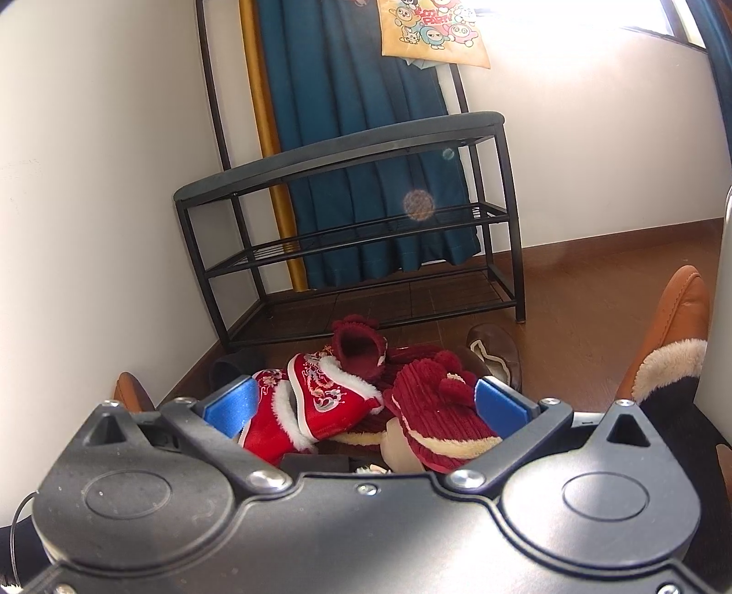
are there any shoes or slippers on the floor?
yes, there are several

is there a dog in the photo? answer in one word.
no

Estimate the distance from the camera to pixel [290, 464]. [m] Number only.
0.403

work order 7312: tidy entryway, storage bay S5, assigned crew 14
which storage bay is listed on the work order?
the work order lists storage bay S5.

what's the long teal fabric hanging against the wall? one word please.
curtain

